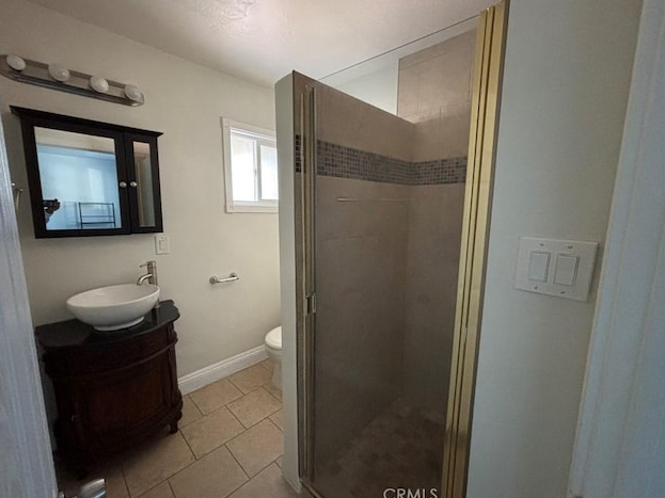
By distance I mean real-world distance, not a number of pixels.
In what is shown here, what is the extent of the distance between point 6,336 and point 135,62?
79.2 inches

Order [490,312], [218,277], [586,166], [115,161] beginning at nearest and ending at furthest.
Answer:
[586,166]
[490,312]
[115,161]
[218,277]

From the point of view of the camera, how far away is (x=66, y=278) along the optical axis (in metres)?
1.54

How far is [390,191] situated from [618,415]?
1.47m

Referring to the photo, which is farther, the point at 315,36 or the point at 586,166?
the point at 315,36

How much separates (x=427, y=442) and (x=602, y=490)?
1.53 meters

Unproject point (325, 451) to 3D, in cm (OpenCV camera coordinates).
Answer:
(-4, 108, 147)

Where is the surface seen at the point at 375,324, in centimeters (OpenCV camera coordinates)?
(27, 49, 177)

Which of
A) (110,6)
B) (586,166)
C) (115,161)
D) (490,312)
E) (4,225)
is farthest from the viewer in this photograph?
(115,161)

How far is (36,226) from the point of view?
1.39m

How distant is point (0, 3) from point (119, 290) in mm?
1479

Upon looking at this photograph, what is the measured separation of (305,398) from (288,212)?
88 centimetres

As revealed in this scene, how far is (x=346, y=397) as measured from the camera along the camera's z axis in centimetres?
161

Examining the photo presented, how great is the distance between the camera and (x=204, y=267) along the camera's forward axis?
2.10 metres

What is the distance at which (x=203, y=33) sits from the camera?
156 cm

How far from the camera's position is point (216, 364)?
88.2 inches

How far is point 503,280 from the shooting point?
60 centimetres

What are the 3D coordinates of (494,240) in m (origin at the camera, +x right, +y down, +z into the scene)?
(0.35, -0.02, 0.60)

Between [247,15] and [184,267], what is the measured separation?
62.7 inches

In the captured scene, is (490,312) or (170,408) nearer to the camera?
(490,312)

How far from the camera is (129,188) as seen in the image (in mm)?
1678

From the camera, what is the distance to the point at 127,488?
53.7 inches
